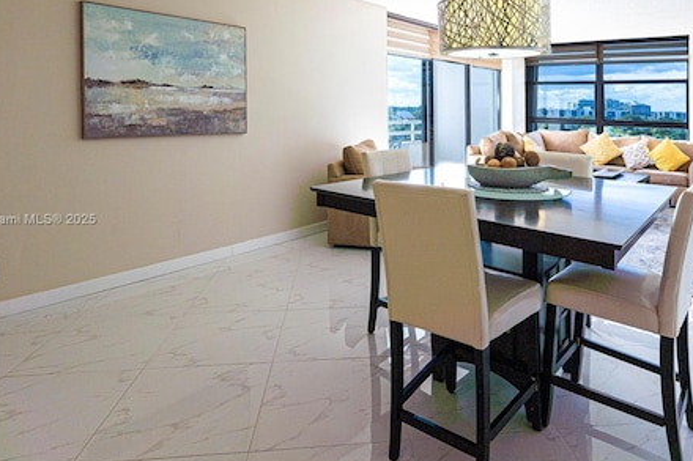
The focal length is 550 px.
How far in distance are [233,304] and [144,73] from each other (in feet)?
6.11

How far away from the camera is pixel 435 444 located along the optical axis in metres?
2.09

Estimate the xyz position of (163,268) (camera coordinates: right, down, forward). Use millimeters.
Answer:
(-1433, 295, 4498)

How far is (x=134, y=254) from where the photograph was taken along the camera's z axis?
433 cm

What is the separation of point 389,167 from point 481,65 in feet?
20.0

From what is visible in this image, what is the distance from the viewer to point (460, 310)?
5.79 ft

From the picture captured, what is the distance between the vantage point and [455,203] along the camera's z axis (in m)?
1.66

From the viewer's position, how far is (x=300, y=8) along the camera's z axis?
531cm

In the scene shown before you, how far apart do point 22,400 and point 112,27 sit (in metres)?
2.58

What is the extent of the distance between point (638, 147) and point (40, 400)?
24.1 ft

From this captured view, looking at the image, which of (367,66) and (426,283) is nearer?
(426,283)

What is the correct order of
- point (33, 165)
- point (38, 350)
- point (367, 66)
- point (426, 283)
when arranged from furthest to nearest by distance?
point (367, 66)
point (33, 165)
point (38, 350)
point (426, 283)

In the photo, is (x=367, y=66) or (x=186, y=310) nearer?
(x=186, y=310)

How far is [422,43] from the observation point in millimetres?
7201

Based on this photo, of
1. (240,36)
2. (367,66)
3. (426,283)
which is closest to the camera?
(426,283)

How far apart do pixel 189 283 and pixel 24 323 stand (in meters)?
1.05

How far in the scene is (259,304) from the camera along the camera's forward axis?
12.2 feet

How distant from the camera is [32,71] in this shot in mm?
3660

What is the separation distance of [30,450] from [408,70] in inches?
243

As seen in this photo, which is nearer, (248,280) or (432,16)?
(248,280)

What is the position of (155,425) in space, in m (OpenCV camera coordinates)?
(-0.76, 0.79, 2.32)

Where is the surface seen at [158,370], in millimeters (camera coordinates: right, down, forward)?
(-915, 688, 2814)

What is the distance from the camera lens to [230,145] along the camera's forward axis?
4887 mm
